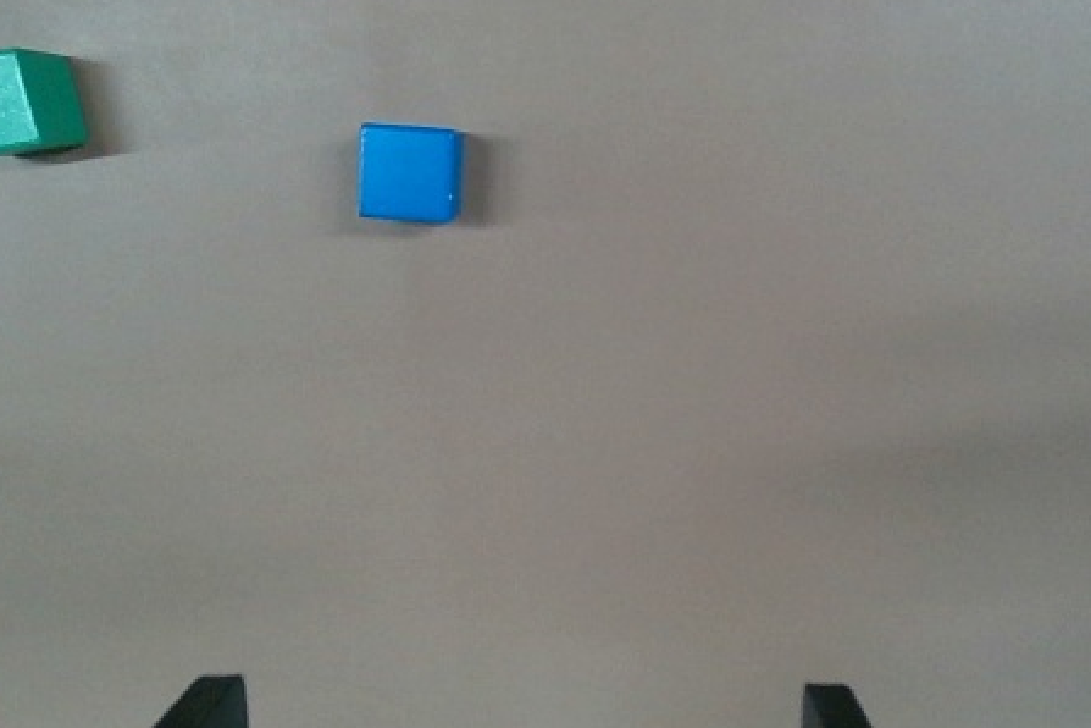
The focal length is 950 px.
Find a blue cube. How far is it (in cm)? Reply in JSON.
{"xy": [408, 172], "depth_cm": 50.1}
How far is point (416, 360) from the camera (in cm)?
56.9
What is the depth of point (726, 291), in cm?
56.1
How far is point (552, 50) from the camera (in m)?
0.533
